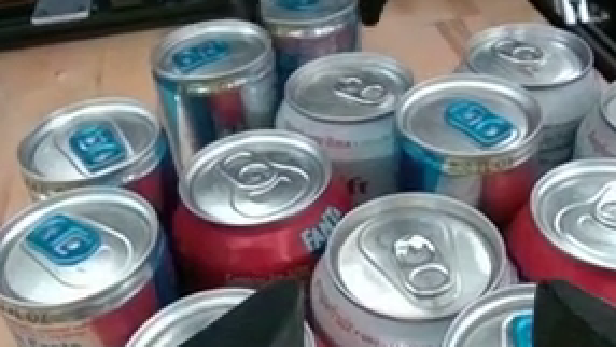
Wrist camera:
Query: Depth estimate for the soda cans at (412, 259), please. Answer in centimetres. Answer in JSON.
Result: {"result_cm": 21}
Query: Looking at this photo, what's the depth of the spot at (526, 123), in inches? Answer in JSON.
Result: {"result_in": 9}
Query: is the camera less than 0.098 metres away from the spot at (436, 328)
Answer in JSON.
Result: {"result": false}
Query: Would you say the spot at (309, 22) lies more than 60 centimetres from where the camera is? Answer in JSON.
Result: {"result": false}
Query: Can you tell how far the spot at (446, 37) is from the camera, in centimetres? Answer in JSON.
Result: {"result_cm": 58}
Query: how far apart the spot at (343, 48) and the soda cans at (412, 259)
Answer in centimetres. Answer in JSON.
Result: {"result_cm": 14}
